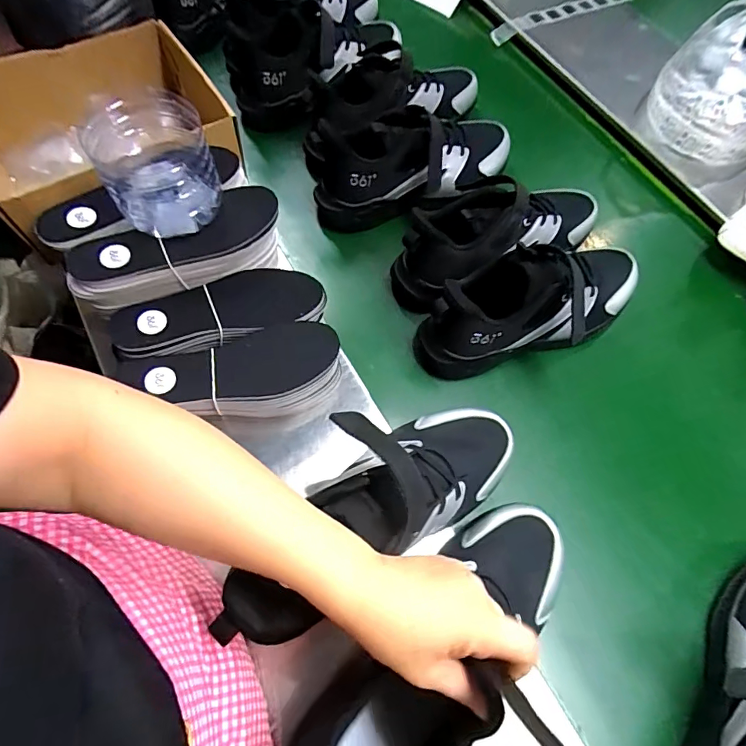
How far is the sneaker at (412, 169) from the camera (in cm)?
61.0
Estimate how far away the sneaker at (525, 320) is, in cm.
53.2
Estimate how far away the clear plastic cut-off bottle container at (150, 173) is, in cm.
44.3
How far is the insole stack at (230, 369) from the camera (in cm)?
46.2
